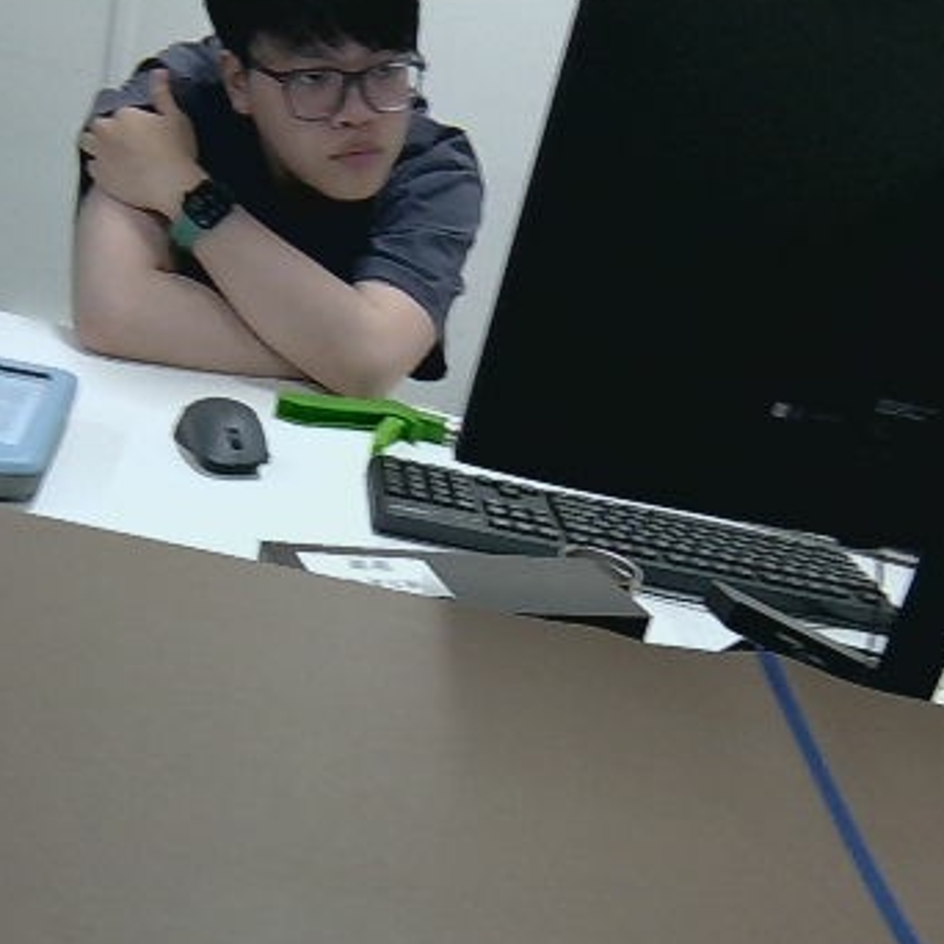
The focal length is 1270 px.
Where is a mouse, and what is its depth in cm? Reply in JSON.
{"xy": [222, 437], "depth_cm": 98.5}
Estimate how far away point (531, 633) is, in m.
0.631
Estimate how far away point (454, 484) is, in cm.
97.8
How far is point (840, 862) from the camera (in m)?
0.509
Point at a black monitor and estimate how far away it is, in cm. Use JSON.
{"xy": [859, 230], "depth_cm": 70.6}
